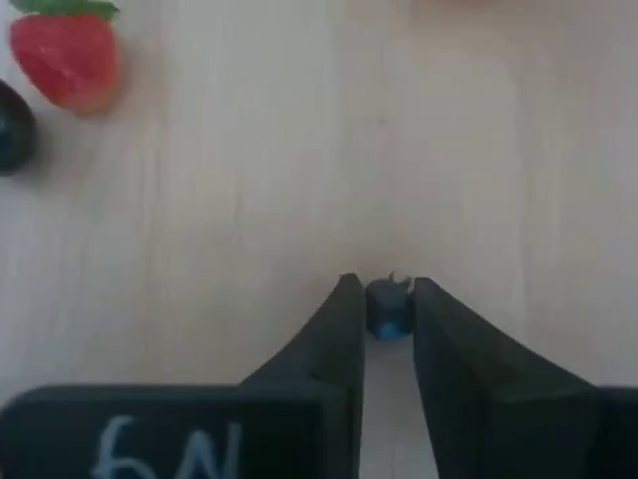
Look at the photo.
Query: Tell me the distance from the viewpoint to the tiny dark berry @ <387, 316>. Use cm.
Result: 10.2 cm.
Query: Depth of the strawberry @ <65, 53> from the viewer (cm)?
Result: 11.0 cm.
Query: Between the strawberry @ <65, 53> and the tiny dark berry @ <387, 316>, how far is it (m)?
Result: 0.102 m.
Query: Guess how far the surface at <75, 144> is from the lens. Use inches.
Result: 4.6 in.
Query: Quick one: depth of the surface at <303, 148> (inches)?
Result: 4.4 in.
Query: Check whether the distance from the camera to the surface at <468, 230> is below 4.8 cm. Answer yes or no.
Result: No.
